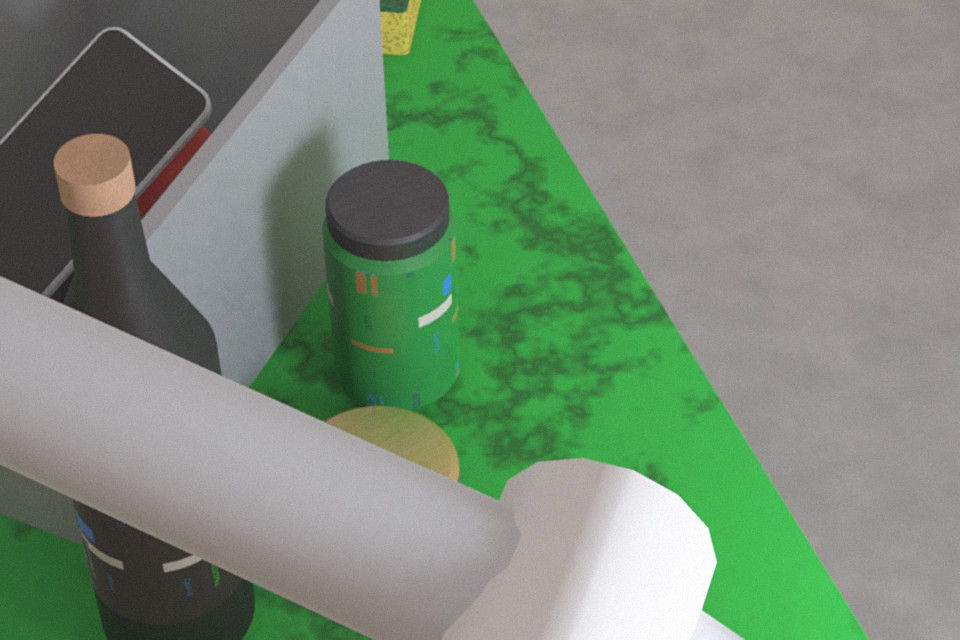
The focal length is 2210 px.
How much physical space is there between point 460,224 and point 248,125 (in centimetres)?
21.5

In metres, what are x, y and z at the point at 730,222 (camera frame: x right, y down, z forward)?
(0.291, -0.113, 2.571)

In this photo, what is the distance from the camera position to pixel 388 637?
2.359 feet

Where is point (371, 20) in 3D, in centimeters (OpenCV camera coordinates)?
(-5.9, -16.2, 119.8)

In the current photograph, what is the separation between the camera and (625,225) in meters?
2.57

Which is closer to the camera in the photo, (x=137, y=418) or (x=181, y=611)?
(x=137, y=418)

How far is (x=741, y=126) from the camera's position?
2685 millimetres

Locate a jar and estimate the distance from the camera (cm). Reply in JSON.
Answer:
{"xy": [392, 284], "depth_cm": 110.4}

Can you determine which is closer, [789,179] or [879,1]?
[789,179]

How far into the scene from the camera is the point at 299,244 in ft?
3.94

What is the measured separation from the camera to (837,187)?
260.9cm

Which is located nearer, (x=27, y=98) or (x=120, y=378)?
(x=120, y=378)

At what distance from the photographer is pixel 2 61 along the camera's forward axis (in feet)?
4.03

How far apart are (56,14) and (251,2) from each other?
121 mm

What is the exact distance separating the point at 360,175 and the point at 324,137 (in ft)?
0.25

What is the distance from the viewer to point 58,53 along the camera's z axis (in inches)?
50.43

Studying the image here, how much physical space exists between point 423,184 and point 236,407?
40.0 centimetres

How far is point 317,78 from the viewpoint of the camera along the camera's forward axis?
1155 millimetres
